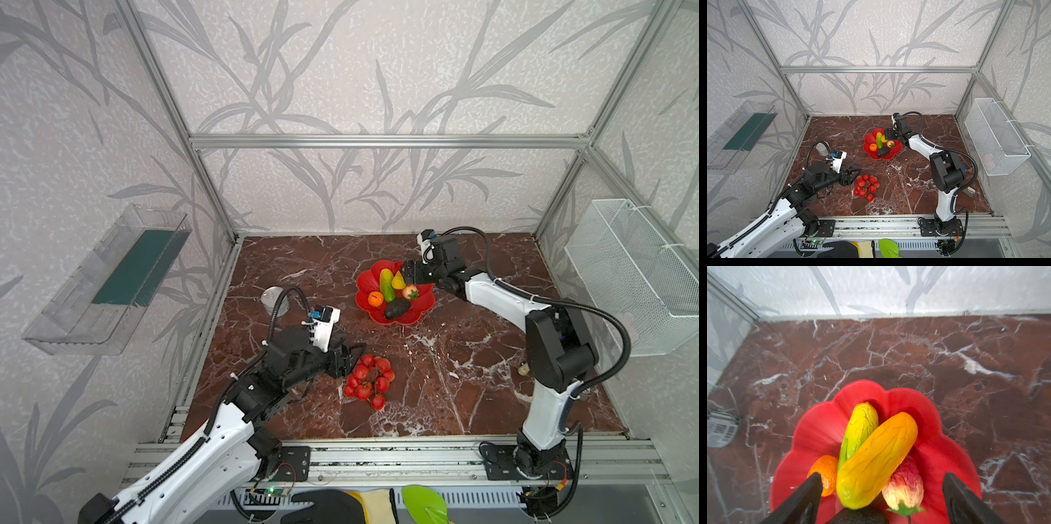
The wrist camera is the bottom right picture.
Straight-line distance, point 949,363 to the tin can at 713,429: 47.6 centimetres.
Depth-wise, of point 780,348 and the tin can at 713,429, the nearer is the tin can at 713,429.
Depth comparison of point 793,497 and point 902,361: the farther is point 902,361.
The camera's distance to point 1036,337 comes out to 21.9 centimetres.
Looking at point 862,356 and point 784,344, the one further back is point 784,344.
